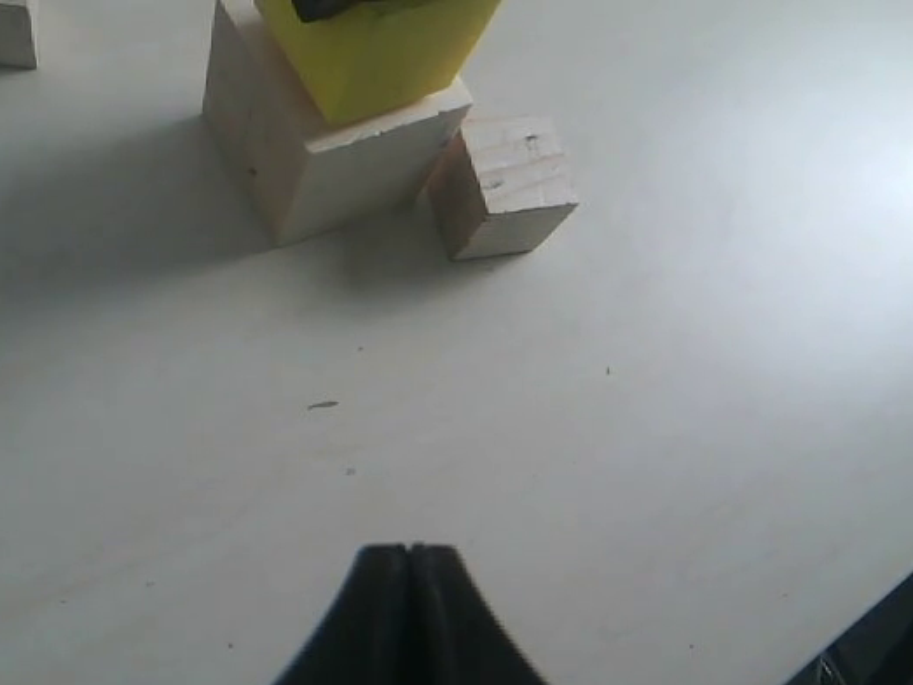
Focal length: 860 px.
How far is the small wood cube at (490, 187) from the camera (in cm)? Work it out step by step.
Physical size ~ 6.7 cm
Opposite edges: (433, 204), (567, 166)
Size in the image = sqrt((567 - 433)**2 + (204 - 166)**2) = 139 px
Depth = focal length * physical size / size in the image = 860 * 6.7 / 139 = 41.5 cm
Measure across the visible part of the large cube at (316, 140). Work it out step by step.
Physical size ~ 10.7 cm
Opposite edges: (205, 98), (424, 182)
Size in the image = sqrt((424 - 205)**2 + (182 - 98)**2) = 235 px
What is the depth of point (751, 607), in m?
0.413
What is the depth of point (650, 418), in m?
0.431
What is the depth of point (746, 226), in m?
0.494
